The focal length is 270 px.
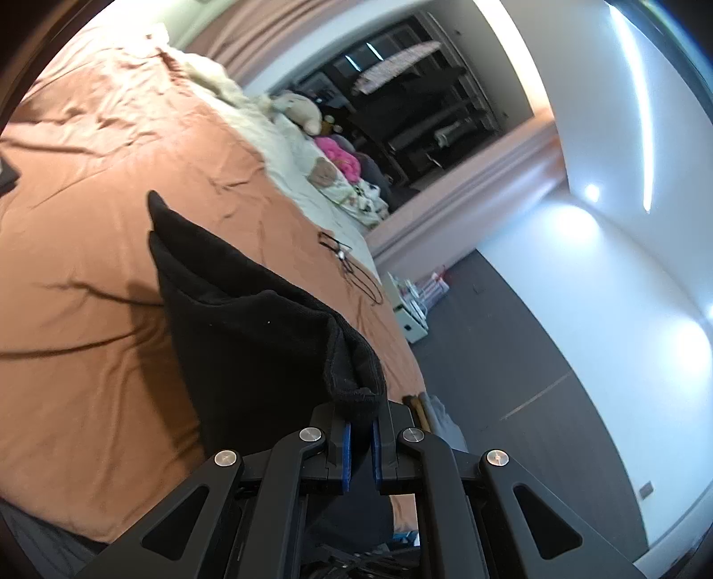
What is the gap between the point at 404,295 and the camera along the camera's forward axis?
1828mm

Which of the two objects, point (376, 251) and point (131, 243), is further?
point (376, 251)

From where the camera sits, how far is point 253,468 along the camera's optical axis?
2.55 inches

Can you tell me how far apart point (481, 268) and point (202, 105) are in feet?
6.712

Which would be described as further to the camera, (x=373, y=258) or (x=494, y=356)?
(x=373, y=258)

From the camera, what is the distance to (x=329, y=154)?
61.06 inches

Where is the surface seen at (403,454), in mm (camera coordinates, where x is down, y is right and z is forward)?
(44, 14, 73)

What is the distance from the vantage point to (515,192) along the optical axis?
5.612 feet

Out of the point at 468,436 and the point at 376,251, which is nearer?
the point at 468,436

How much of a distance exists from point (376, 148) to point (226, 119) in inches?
65.60

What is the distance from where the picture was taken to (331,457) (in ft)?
0.238

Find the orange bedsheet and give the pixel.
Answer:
(89, 187)

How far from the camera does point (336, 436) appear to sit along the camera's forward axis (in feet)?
0.261

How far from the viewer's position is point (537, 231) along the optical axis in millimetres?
1806

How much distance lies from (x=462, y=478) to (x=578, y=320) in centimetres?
187.6

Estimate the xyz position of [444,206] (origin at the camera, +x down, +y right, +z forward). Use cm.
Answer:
(-67.8, 58.5, 167.6)

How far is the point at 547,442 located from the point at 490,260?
1403mm

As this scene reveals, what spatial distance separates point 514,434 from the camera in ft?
4.144
